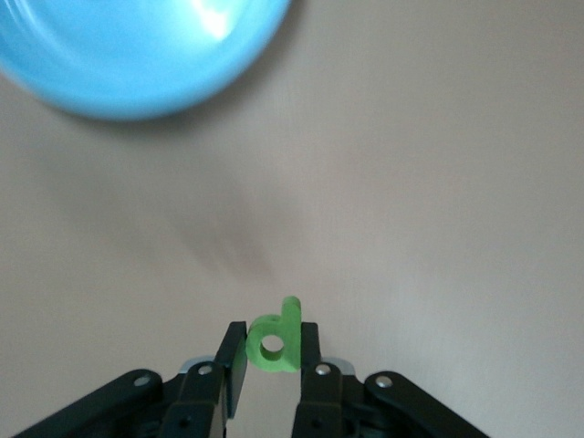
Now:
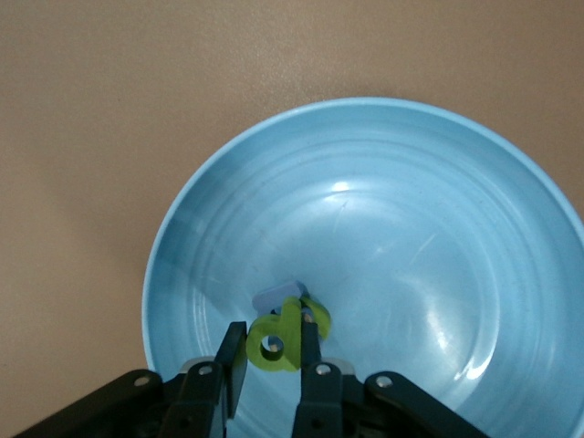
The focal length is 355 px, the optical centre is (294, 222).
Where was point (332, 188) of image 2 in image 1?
out of view
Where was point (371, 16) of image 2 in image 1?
out of view
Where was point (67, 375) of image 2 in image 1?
out of view
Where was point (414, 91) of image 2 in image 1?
out of view
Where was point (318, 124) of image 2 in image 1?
out of view
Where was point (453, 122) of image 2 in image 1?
out of view
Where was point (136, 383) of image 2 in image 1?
on the gripper
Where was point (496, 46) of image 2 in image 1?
out of view
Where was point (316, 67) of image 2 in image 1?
out of view
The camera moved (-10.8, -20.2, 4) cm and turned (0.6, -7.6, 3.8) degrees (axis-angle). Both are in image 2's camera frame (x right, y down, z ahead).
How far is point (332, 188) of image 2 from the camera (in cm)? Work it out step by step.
Match in image 1: out of view, so can't triangulate
Estimated depth ~ 17.3 cm
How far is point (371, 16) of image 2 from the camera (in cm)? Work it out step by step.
Match in image 1: out of view, so can't triangulate
Estimated depth ~ 16.9 cm
